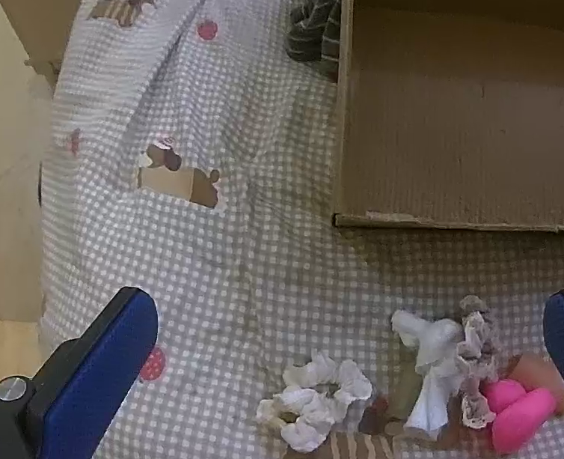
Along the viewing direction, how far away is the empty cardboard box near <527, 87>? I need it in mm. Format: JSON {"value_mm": 314}
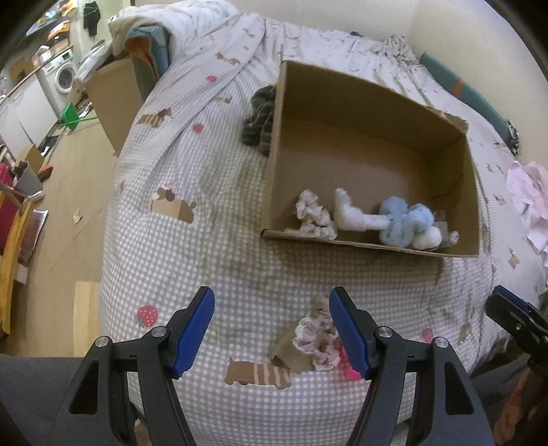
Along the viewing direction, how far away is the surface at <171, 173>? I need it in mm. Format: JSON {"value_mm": 263}
